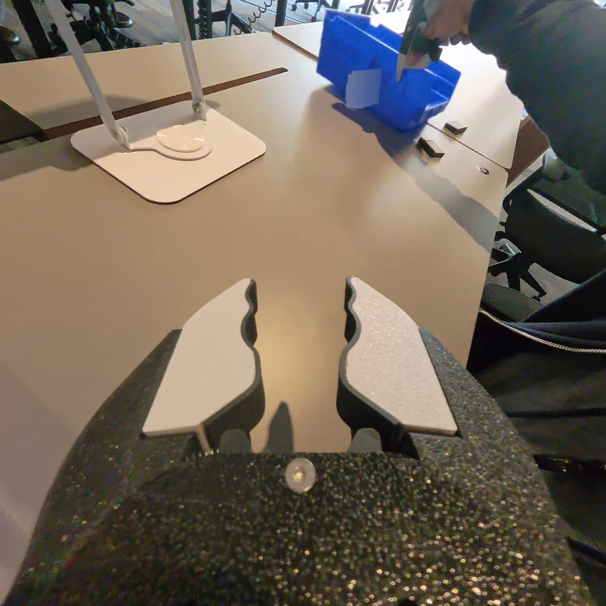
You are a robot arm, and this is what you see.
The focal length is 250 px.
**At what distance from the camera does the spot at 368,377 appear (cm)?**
7.3 centimetres.

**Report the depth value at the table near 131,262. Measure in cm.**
26.4 centimetres.

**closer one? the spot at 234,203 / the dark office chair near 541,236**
The spot at 234,203.

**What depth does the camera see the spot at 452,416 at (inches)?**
2.5 inches.

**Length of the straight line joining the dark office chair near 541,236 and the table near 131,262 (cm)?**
160.9 centimetres.

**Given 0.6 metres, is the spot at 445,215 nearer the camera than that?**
Yes.

